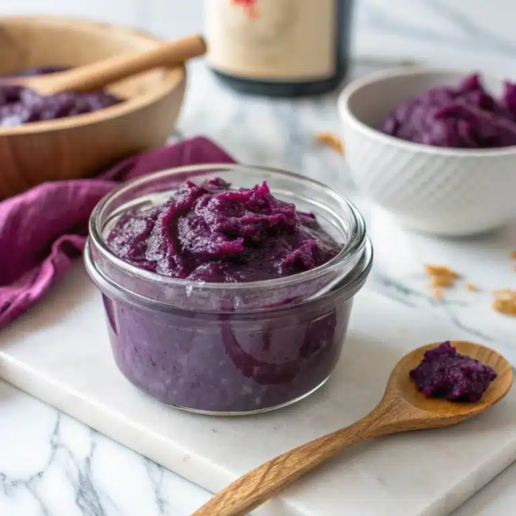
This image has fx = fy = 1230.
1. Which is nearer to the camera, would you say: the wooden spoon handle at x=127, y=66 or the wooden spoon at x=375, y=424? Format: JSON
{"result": "wooden spoon"}
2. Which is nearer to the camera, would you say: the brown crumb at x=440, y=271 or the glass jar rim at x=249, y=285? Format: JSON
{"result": "glass jar rim"}
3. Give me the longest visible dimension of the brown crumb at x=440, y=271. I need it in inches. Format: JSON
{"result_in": 0.6}
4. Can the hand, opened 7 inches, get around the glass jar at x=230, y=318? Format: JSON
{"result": true}
